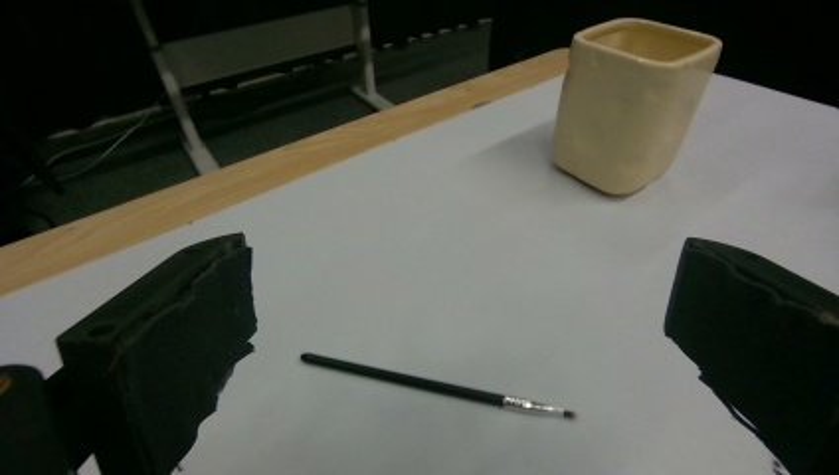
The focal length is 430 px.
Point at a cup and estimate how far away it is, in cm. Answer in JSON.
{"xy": [642, 62], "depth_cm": 27.8}
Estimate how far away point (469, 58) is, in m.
2.24
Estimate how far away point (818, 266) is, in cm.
29.1
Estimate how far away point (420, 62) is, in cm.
220.5
